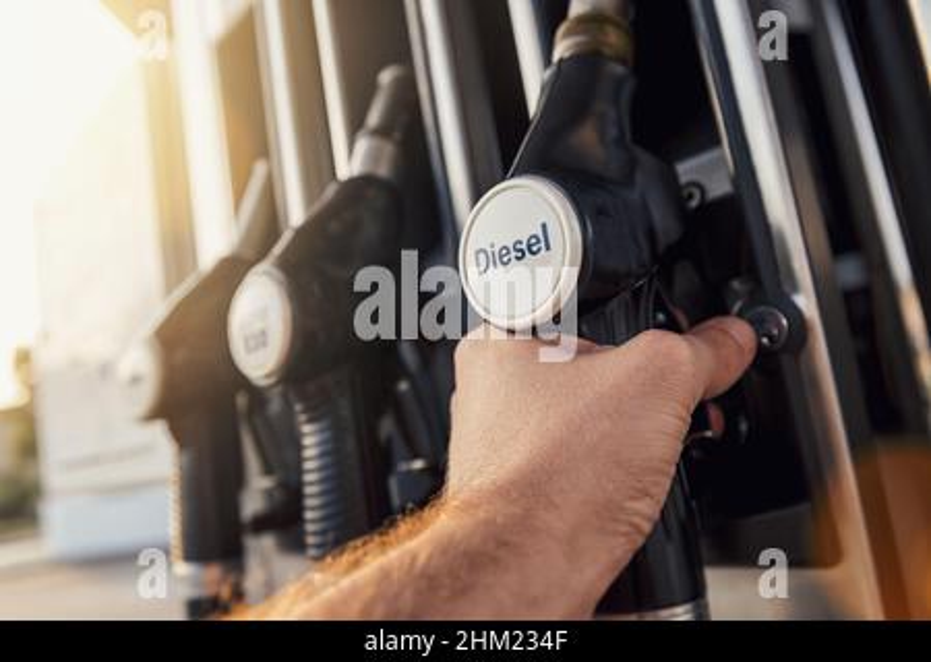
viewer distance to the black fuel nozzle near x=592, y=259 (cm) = 67
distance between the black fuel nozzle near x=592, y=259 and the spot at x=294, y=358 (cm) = 27
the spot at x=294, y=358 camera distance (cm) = 87
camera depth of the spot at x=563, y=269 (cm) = 67
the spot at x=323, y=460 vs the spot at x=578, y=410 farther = spot at x=323, y=460
